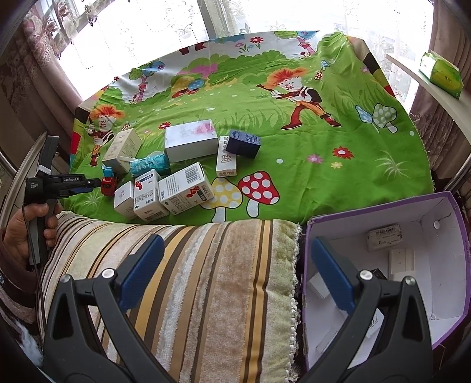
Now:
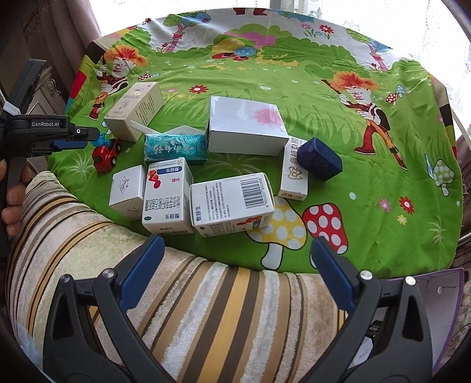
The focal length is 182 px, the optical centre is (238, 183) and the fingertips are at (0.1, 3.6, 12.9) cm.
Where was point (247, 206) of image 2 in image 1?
[189, 182]
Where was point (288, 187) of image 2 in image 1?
[221, 168]
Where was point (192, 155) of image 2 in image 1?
[161, 167]
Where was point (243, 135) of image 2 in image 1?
[186, 145]
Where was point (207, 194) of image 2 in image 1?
[167, 183]
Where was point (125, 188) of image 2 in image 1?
[122, 195]
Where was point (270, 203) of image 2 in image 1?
[202, 177]
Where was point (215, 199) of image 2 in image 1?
[171, 184]
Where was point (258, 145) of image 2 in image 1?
[199, 149]
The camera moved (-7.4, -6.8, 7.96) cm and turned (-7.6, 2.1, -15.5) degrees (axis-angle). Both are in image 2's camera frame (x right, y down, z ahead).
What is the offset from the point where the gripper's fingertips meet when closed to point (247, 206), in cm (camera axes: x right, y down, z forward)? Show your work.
In image 1: (189, 182)
Lens distortion: small
Without the rotation = (189, 182) rotated by (7.6, -2.1, 15.5) degrees = (186, 143)
Parallax in y = 143 - 206 = -63 px
Pixels from centre = 143 - 183 = -40 px
Depth = (focal length * move down - pixels from centre * move ahead) / parallax = (182 * (-6.8) - (-40) * 7.96) / (-63) = (-1237.6 - (-318.4)) / (-63) = -919.2 / (-63) = 14.6 cm
Right of the camera = (x - centre x) * depth / focal length = (247 - 238) * 14.6 / 182 = 0.7 cm
Down from the camera = (y - centre y) * depth / focal length = (206 - 183) * 14.6 / 182 = 1.8 cm
Offset = (right, down, depth) - fingertips = (0.7, 1.8, 14.6) - (0.1, 3.6, 12.9) = (0.6, -1.8, 1.7) cm
Between the fingers? no
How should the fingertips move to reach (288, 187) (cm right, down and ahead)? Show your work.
In image 1: (221, 168)
Lens distortion: small
Without the rotation = (221, 168) rotated by (7.6, -2.1, 15.5) degrees = (222, 138)
Parallax in x = 222 - 288 = -66 px
Pixels from centre = 222 - 238 = -16 px
Depth = (focal length * move right - pixels from centre * move ahead) / parallax = (182 * (-7.4) - (-16) * 7.96) / (-66) = (-1346.8 - (-127.36)) / (-66) = -1219.44 / (-66) = 18.5 cm
Right of the camera: about 5.3 cm
Down from the camera: about 0.5 cm
Offset = (right, down, depth) - fingertips = (5.3, 0.5, 18.5) - (0.1, 3.6, 12.9) = (5.2, -3.1, 5.6) cm
Between the fingers? no
